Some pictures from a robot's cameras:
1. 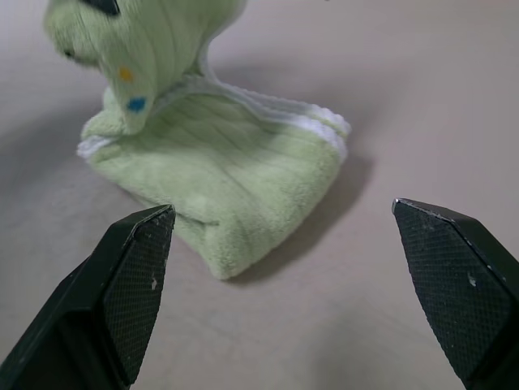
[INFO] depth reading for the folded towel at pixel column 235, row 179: 187 millimeters
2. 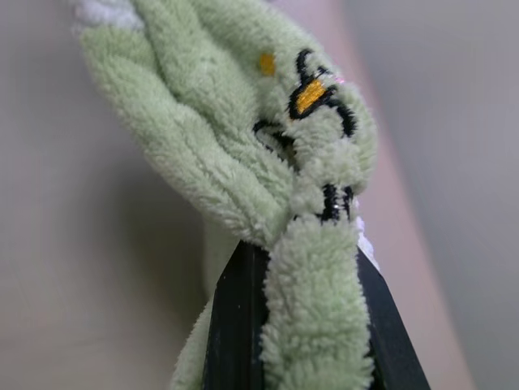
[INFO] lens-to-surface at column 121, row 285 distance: 122 millimeters
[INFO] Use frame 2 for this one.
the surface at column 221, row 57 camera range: 83 millimeters
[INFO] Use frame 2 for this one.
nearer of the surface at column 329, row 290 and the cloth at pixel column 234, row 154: The surface at column 329, row 290
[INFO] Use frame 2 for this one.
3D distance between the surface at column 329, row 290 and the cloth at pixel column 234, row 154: 38 millimeters
